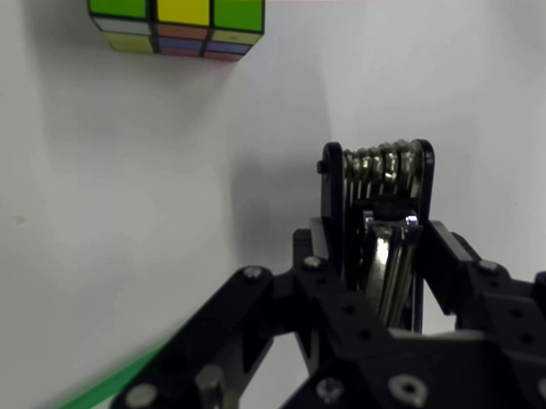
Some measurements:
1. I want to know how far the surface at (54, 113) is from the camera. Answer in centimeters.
16.7 cm
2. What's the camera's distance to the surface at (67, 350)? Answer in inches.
7.3 in
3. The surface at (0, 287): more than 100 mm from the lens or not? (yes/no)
yes
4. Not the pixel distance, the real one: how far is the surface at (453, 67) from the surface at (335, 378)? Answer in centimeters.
18.7 cm
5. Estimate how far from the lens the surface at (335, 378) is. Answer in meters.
0.080 m
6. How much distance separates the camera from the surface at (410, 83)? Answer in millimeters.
201 mm
